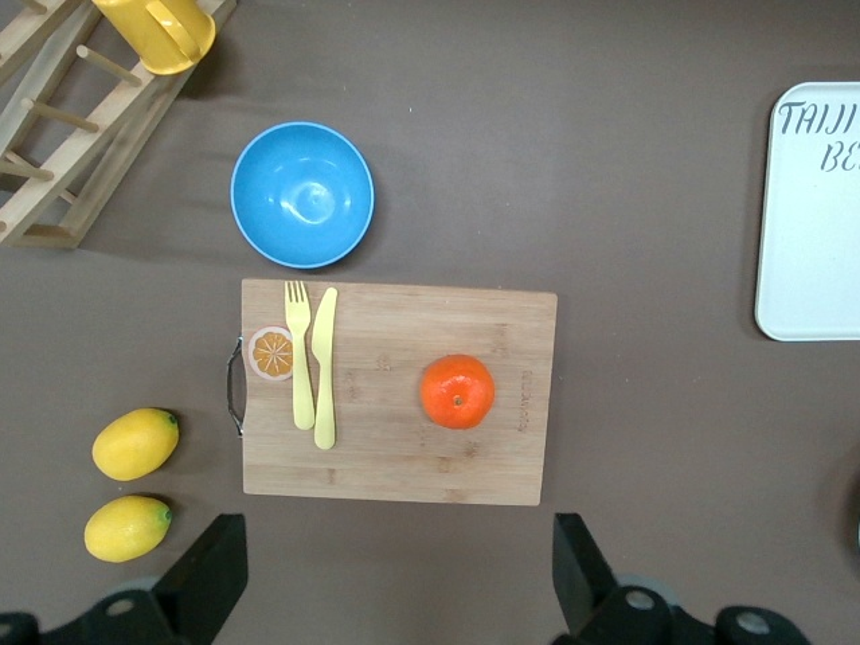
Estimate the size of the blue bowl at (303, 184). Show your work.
Physical size ≈ 13.5 cm
Opposite edges: (303, 122), (303, 268)
Size in pixels = 268 - 122 = 146 px
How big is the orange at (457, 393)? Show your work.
Physical size ≈ 7.2 cm
Opposite edges: (457, 355), (457, 429)
Size in pixels = 429 - 355 = 74 px
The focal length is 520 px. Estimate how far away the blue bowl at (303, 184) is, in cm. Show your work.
Depth = focal length × physical size / size in pixels = 520 × 13.5 / 146 = 48.1 cm
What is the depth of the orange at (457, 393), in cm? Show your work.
Depth = focal length × physical size / size in pixels = 520 × 7.2 / 74 = 50.6 cm
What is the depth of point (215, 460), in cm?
57.6
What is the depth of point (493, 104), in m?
0.53
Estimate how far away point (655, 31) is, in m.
0.52
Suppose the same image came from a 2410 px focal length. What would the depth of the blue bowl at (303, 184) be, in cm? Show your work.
Depth = focal length × physical size / size in pixels = 2410 × 13.5 / 146 = 222.8 cm
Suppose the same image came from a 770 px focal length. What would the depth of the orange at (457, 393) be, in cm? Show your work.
Depth = focal length × physical size / size in pixels = 770 × 7.2 / 74 = 74.9 cm
